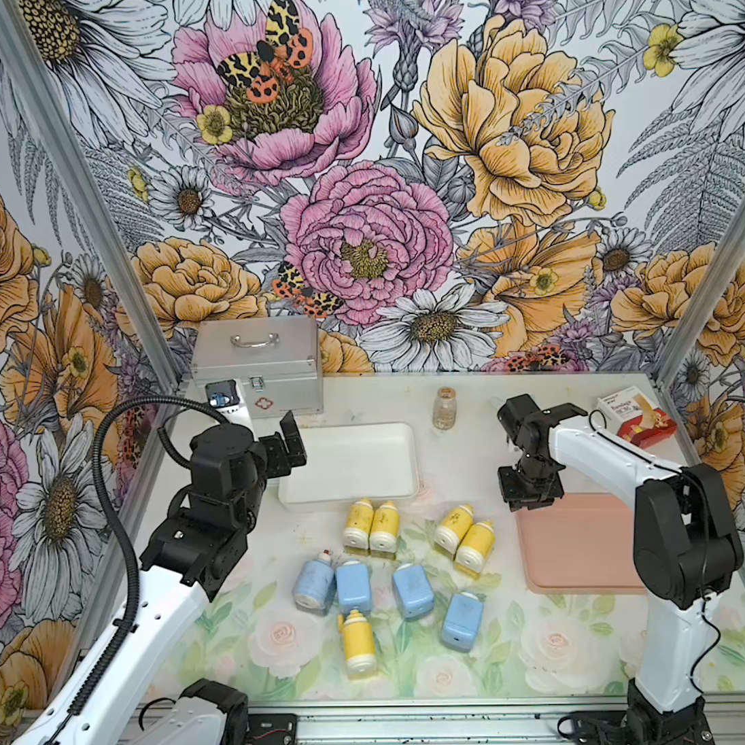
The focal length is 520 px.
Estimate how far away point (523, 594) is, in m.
0.90
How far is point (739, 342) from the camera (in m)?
1.01
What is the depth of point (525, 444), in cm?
75.4
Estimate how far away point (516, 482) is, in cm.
86.6
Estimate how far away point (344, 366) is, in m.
1.26
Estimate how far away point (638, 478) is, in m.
0.56
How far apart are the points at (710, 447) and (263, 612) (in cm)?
96.7
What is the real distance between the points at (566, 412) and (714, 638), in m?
0.32
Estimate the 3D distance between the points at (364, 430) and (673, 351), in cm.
74.2
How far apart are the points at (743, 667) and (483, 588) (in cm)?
42.3
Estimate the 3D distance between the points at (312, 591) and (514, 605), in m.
0.35
